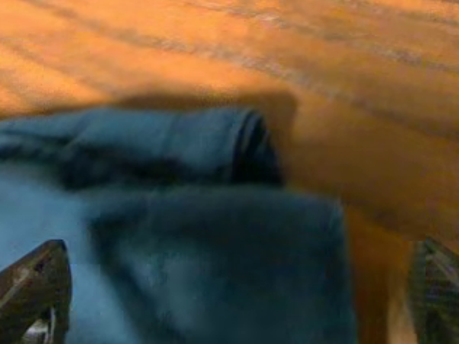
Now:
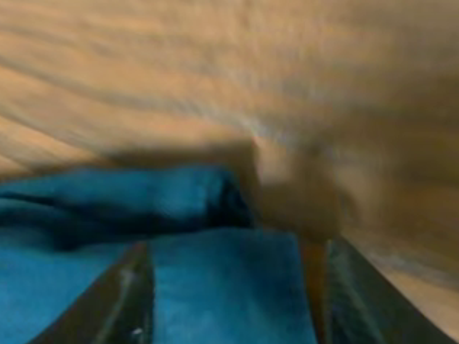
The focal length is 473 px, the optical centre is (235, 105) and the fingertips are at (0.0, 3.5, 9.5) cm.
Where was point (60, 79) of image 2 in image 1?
[79, 16]
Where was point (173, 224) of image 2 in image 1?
[194, 170]
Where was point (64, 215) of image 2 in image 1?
[74, 155]
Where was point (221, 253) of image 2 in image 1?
[246, 212]
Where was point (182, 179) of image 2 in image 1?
[209, 122]
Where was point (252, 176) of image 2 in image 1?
[285, 126]
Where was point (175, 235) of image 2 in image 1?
[193, 186]
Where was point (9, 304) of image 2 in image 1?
[5, 242]
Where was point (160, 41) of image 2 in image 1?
out of view
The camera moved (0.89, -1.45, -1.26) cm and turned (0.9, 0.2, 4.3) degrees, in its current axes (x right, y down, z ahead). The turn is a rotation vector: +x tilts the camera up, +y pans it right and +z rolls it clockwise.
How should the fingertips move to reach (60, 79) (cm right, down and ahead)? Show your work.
Match in image 1: (79, 16)
Lens distortion: small
With the camera's turn undone = (79, 16) rotated by (-0.9, -0.2, -4.3) degrees = (72, 36)
Parallax in y = 36 - 79 = -43 px
Pixels from centre = 36 - 105 = -69 px
Depth = (focal length * move down - pixels from centre * move ahead) / parallax = (473 * (-1.45) - (-69) * (-1.26)) / (-43) = (-685.85 - 86.94) / (-43) = -772.79 / (-43) = 18.0 cm
Right of the camera = (x - centre x) * depth / focal length = (60 - 235) * 18.0 / 473 = -6.7 cm
Down from the camera = (y - centre y) * depth / focal length = (79 - 105) * 18.0 / 473 = -1.0 cm
From the fingertips = (right, down, depth) - fingertips = (-6.7, -1.0, 18.0) - (0.0, 3.5, 9.5) = (-6.7, -4.5, 8.5) cm
Would the fingertips close on that exact spot? no
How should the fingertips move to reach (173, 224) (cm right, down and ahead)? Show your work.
Match in image 1: (194, 170)
Lens distortion: small
With the camera's turn undone = (194, 170) rotated by (-0.9, -0.2, -4.3) degrees = (198, 181)
Parallax in y = 181 - 224 = -43 px
Pixels from centre = 181 - 105 = 76 px
Depth = (focal length * move down - pixels from centre * move ahead) / parallax = (473 * (-1.45) - 76 * (-1.26)) / (-43) = (-685.85 - (-95.76)) / (-43) = -590.09 / (-43) = 13.7 cm
Right of the camera = (x - centre x) * depth / focal length = (173 - 235) * 13.7 / 473 = -1.8 cm
Down from the camera = (y - centre y) * depth / focal length = (224 - 105) * 13.7 / 473 = 3.4 cm
From the fingertips = (right, down, depth) - fingertips = (-1.8, 3.4, 13.7) - (0.0, 3.5, 9.5) = (-1.8, -0.1, 4.2) cm
Would the fingertips close on that exact spot? no
